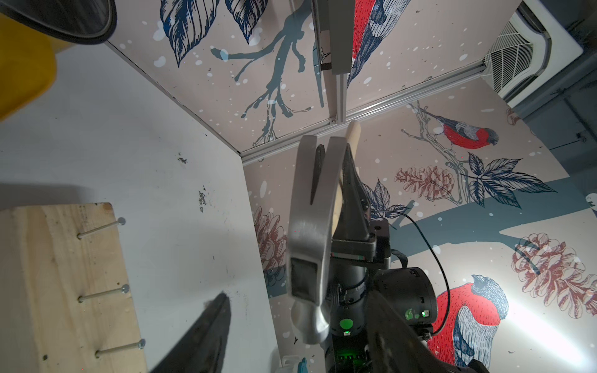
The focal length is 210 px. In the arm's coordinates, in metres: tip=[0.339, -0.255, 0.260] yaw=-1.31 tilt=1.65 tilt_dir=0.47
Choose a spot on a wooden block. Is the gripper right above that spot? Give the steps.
Wooden block: pixel (54, 267)
Going straight down, the gripper lands: left of the image
Offset right in the image ≈ -0.040 m (as if seen from straight overhead; perspective puts the point's pixel right of the landing spot)
Offset up in the image ≈ 0.075 m
Image right, in the arm's axes = (cos(yaw), sin(yaw)) = (cos(-1.31), sin(-1.31)) = (0.258, -0.966)
Image up, in the arm's axes = (-sin(yaw), cos(yaw)) = (0.966, 0.258)
Move = offset right × image right + offset up × image up = -0.040 × (0.258, -0.966) + 0.075 × (0.966, 0.258) = (0.062, 0.058) m
New position = tip + move = (0.339, -0.255) + (0.062, 0.058) = (0.401, -0.197) m
Length of the move = √(0.062² + 0.058²) = 0.085 m
Lined up (within 0.02 m)? 0.085 ≥ 0.02, so no
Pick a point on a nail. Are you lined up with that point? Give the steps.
Nail: pixel (121, 220)
Going straight down, the gripper lands: left of the image
Offset right in the image ≈ -0.051 m (as if seen from straight overhead; perspective puts the point's pixel right of the landing spot)
Offset up in the image ≈ 0.099 m
Image right, in the arm's axes = (cos(yaw), sin(yaw)) = (cos(-1.31), sin(-1.31)) = (0.258, -0.966)
Image up, in the arm's axes = (-sin(yaw), cos(yaw)) = (0.966, 0.258)
Move = offset right × image right + offset up × image up = -0.051 × (0.258, -0.966) + 0.099 × (0.966, 0.258) = (0.082, 0.075) m
New position = tip + move = (0.339, -0.255) + (0.082, 0.075) = (0.421, -0.180) m
Length of the move = √(0.082² + 0.075²) = 0.111 m
Lined up (within 0.02 m)? 0.111 ≥ 0.02, so no
